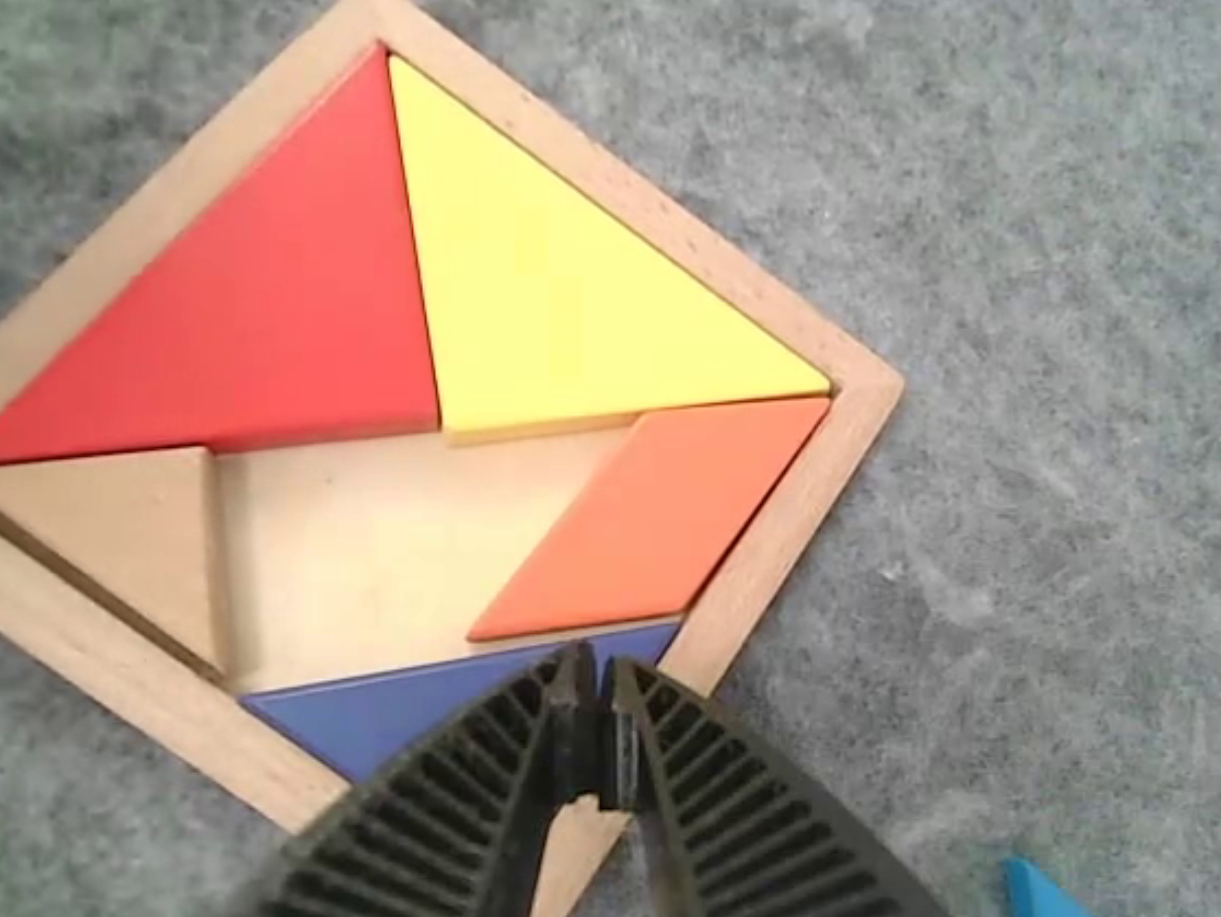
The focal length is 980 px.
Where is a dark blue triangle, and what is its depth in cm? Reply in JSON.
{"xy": [384, 718], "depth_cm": 15.1}
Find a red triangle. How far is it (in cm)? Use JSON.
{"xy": [241, 305], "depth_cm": 15.7}
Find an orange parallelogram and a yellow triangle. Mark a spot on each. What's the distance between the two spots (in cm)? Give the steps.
Orange parallelogram: pixel (644, 524), depth ≈ 16.5 cm
Yellow triangle: pixel (556, 283), depth ≈ 17.0 cm
Offset across the image ≈ 4.4 cm
Depth offset = 17.0 − 16.5 = 0.5 cm
Straight-line distance = √(offset across the image² + depth offset²) = √(4.4² + 0.5²) = 4.4 cm
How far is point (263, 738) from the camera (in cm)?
14.6
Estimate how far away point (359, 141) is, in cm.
16.7
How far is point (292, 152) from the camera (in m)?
0.164
